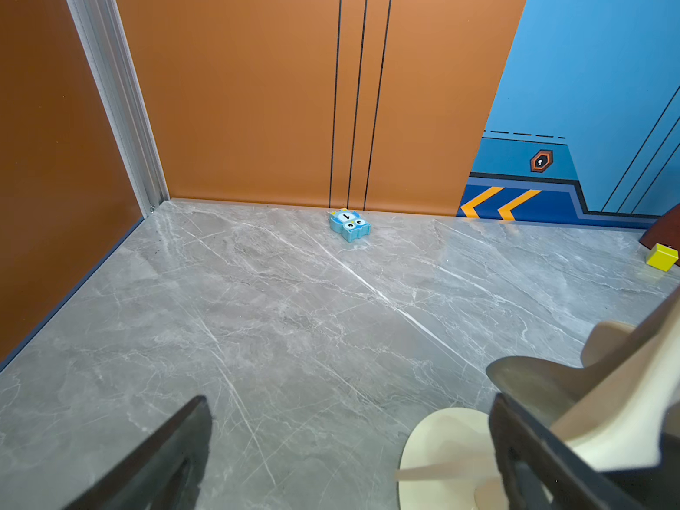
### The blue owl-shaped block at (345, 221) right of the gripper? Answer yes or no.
no

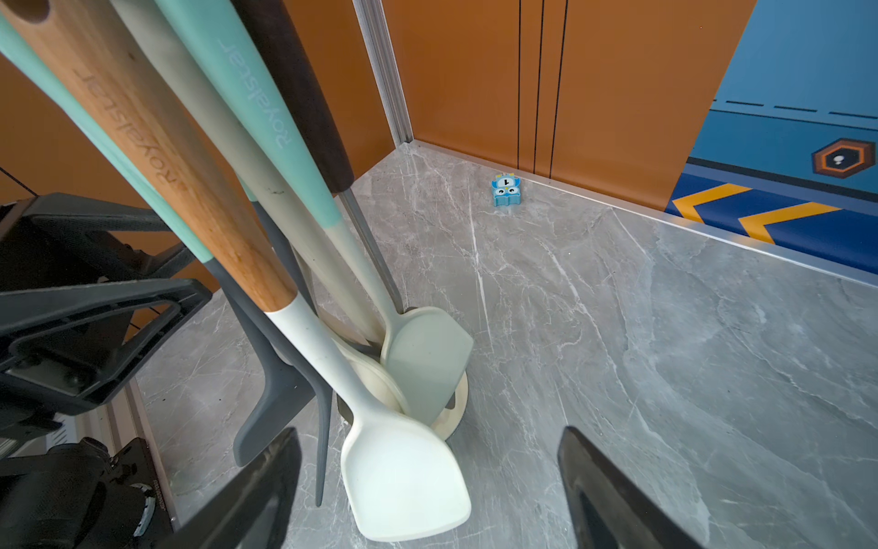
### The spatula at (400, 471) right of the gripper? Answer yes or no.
no

